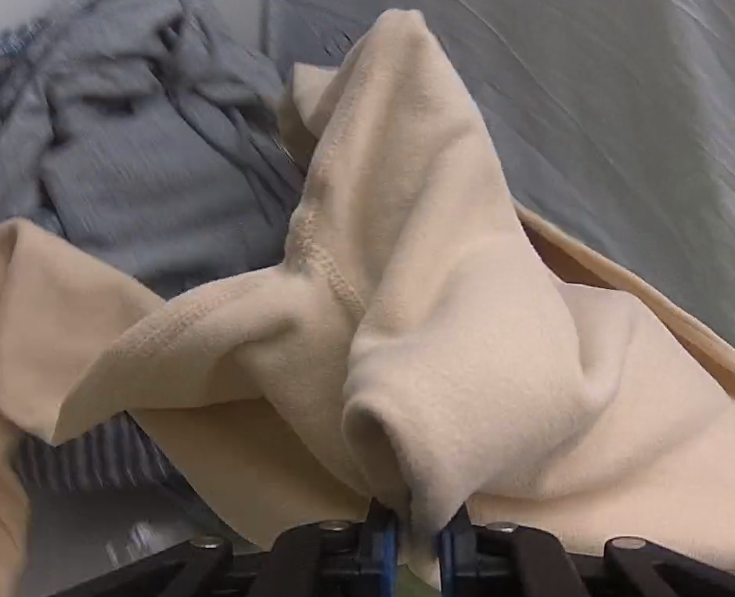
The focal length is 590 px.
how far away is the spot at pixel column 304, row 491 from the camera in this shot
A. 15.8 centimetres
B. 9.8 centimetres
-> A.
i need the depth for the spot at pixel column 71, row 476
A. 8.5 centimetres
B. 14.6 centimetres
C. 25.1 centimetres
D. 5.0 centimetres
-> C.
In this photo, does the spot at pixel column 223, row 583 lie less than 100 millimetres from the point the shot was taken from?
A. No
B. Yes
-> B.
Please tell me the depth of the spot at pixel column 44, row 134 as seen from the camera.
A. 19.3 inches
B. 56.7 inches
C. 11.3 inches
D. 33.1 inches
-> C.
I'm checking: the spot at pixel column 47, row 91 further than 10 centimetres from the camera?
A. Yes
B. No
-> A.
